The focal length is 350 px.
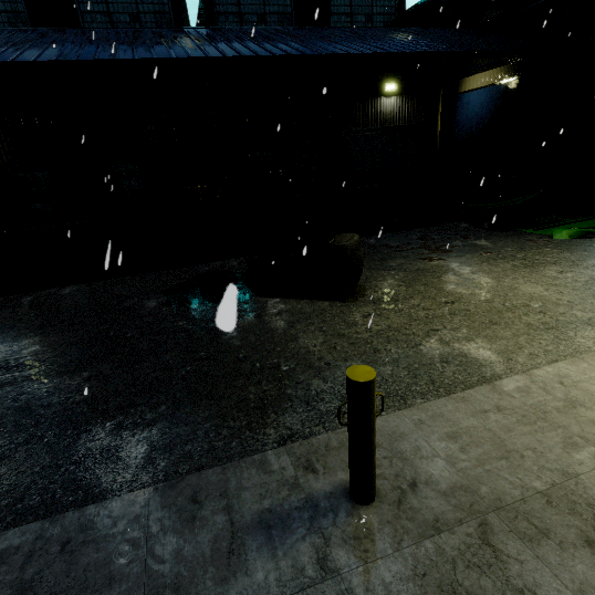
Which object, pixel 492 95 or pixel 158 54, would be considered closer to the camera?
pixel 158 54

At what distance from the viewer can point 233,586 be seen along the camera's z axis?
242cm

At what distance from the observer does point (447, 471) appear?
3.21 meters

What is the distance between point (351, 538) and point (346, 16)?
2320cm

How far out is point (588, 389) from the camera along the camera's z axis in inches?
162

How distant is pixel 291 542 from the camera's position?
268cm

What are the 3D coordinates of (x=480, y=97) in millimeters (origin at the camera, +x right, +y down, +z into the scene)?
(8755, -9620, 17446)

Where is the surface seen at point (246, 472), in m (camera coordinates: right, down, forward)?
(-0.49, 1.63, 3.29)

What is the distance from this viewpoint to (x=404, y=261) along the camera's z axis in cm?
958

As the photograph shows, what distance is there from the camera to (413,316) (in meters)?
6.45

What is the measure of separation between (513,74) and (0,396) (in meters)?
20.6

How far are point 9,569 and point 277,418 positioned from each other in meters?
2.57

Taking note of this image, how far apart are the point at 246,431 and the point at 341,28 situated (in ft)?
58.5

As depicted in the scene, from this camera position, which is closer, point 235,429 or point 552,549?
point 552,549

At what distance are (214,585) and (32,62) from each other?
1109 cm

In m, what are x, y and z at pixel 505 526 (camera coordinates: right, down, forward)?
(1.53, 1.69, 2.74)

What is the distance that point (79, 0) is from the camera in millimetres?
14698

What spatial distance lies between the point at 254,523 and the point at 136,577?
0.90 meters

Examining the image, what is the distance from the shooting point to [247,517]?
114 inches

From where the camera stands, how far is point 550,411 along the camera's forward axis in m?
3.83

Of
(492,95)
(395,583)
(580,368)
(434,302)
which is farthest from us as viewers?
(492,95)

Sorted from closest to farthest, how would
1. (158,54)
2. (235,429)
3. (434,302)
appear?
(235,429) → (434,302) → (158,54)
